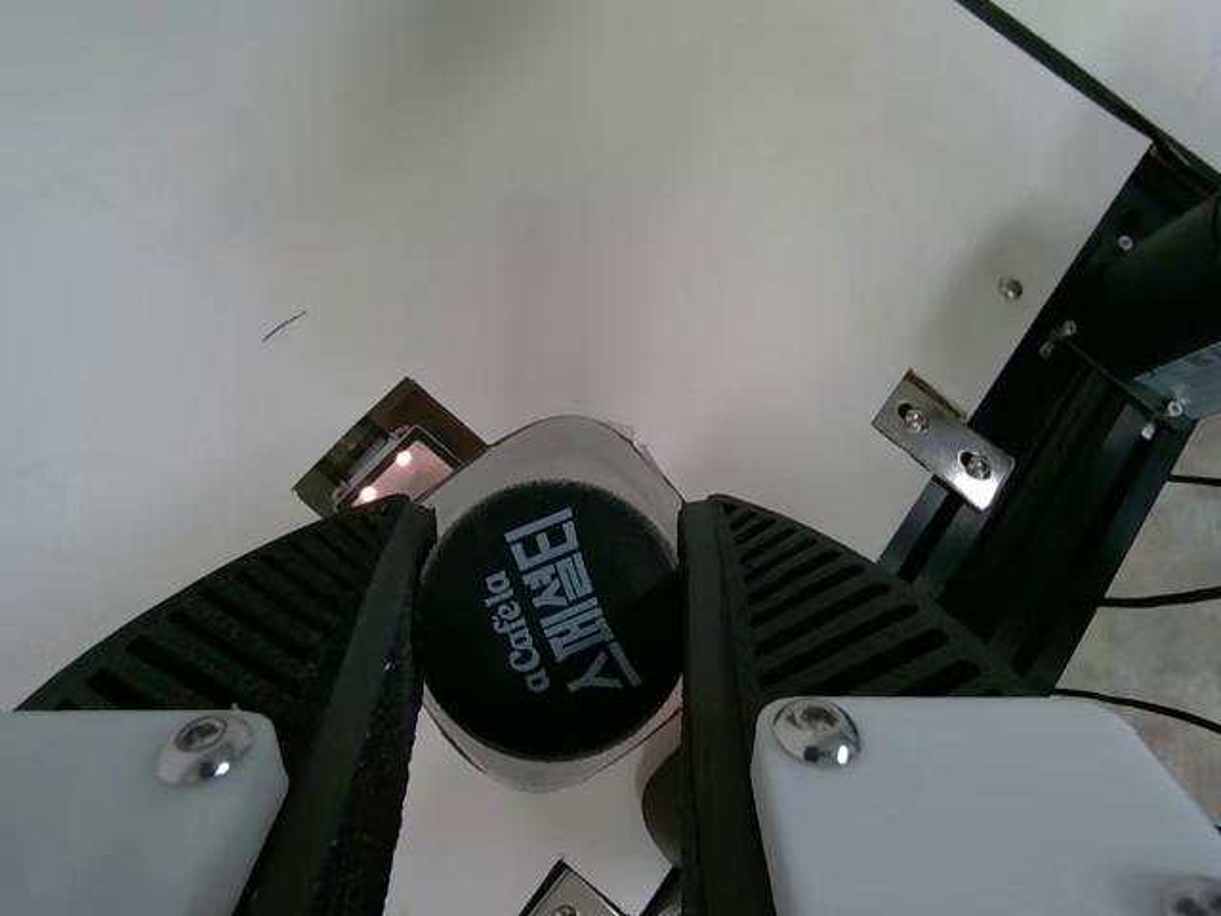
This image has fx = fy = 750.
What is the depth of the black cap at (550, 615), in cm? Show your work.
Real size ≈ 4.1 cm
Opposite edges: (550, 481), (550, 758)
Size in the image = 758 - 481 = 277 px
Depth = focal length * real size / size in the image = 750 * 4.1 / 277 = 11.1 cm
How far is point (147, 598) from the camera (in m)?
0.299
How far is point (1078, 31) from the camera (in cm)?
44.6
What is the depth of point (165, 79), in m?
0.352
